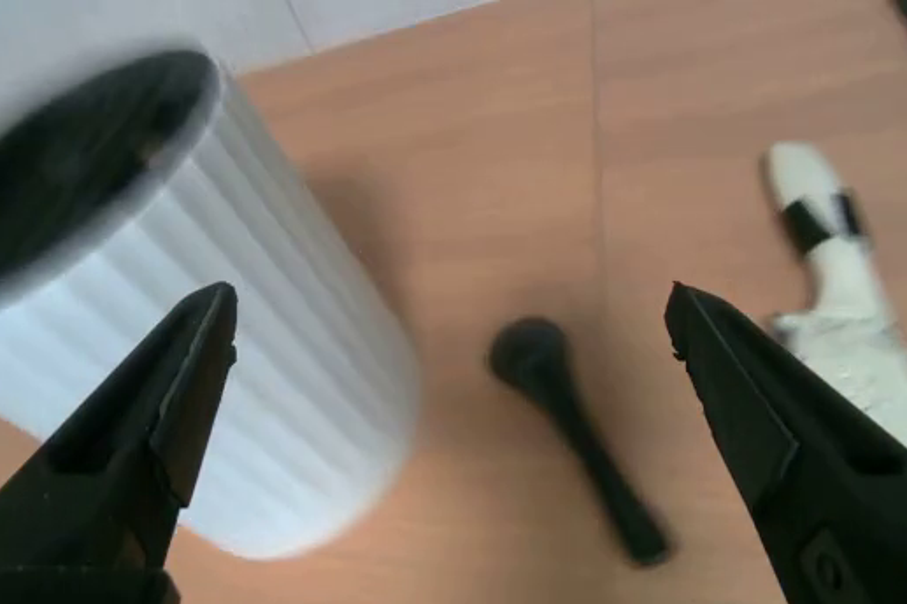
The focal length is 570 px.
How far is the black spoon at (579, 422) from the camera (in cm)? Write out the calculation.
Physical size ~ 13.8 cm
Endpoints: (508, 325), (669, 546)
Size in pixels = sqrt((669 - 508)**2 + (546 - 325)**2) = 273 px
Distance = focal length * physical size / size in pixels = 570 * 13.8 / 273 = 28.8 cm
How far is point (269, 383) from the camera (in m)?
0.23
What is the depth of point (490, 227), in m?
0.41
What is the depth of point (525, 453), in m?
0.29
